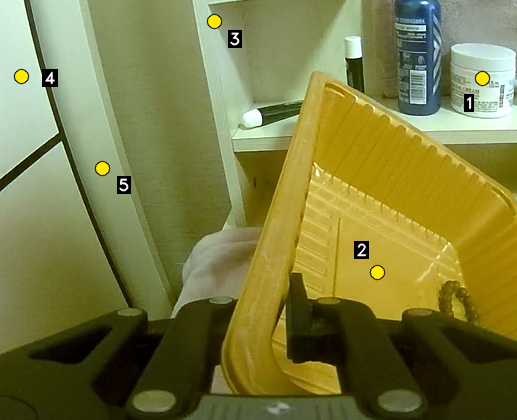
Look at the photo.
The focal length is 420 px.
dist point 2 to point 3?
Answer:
The distance is about 22.8 cm.
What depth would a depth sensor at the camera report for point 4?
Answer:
Looks like 37.2 cm.
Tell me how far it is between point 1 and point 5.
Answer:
I'd say 41.2 cm.
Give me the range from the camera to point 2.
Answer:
Approximately 27.2 cm.
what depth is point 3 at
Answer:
It's about 31.2 cm away.
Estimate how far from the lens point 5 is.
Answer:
The depth is 47.0 cm.
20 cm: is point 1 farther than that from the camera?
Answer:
Yes.
